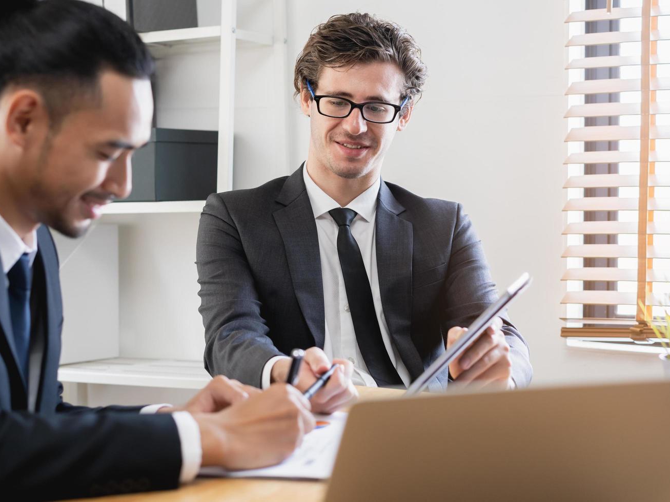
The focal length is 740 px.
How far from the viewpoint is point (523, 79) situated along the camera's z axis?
209 cm

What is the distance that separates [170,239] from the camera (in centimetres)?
247

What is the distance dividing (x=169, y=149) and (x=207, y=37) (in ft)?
1.17

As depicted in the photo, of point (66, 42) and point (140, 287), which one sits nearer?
point (66, 42)

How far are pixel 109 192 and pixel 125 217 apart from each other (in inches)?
62.8

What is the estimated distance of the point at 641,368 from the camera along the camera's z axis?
6.58 feet

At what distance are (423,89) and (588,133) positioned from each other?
49 cm

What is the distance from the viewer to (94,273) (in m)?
2.44

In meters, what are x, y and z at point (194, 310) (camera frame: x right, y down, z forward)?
(-0.47, 0.20, 2.44)

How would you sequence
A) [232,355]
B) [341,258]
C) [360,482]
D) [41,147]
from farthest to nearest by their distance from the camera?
[341,258] > [232,355] > [41,147] > [360,482]

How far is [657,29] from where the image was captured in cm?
193

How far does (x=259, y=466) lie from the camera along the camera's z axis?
791mm

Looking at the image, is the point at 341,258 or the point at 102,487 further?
the point at 341,258

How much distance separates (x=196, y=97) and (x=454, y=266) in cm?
114

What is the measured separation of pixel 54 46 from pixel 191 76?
160 cm

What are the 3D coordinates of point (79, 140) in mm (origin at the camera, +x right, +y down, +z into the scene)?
(-302, -131, 869)

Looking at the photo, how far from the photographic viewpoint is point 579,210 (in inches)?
79.5

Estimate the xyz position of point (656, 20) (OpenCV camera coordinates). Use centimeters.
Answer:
(85, -61, 194)

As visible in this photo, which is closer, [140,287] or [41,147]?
[41,147]

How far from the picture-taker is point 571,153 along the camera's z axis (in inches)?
82.1

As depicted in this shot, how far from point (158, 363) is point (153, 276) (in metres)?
0.30

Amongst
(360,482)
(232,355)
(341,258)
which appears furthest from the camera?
(341,258)

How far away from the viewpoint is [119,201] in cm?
227
